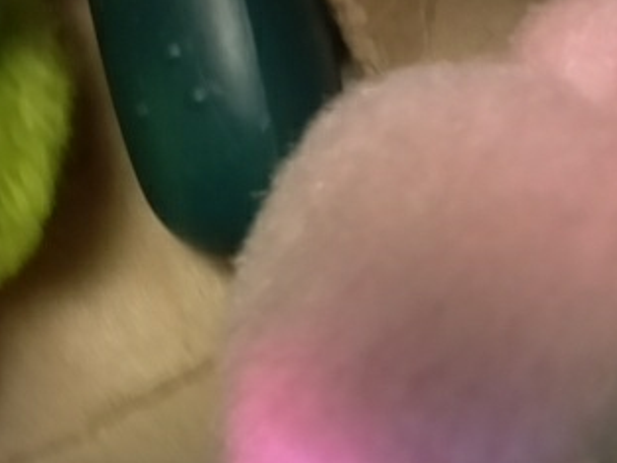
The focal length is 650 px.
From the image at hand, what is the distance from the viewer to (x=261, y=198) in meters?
0.066

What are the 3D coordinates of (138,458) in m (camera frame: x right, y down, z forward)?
(-0.021, 0.028, 0.079)

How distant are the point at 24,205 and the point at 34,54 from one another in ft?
0.048

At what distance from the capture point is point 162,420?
0.080 meters

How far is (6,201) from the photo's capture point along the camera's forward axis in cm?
6.4

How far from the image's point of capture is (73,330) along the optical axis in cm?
8.1

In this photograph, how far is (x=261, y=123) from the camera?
0.066 meters

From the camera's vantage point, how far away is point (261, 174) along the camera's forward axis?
0.066m

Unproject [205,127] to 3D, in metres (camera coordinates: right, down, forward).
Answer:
(-0.010, -0.010, 0.066)

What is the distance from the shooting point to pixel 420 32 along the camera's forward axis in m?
0.084

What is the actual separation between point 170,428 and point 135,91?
0.040m

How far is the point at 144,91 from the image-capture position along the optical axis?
0.068m

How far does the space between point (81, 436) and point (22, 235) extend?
1.10 inches

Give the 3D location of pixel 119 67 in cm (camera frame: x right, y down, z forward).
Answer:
(-2.0, -1.7, 7.0)

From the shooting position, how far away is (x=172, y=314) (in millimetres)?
82
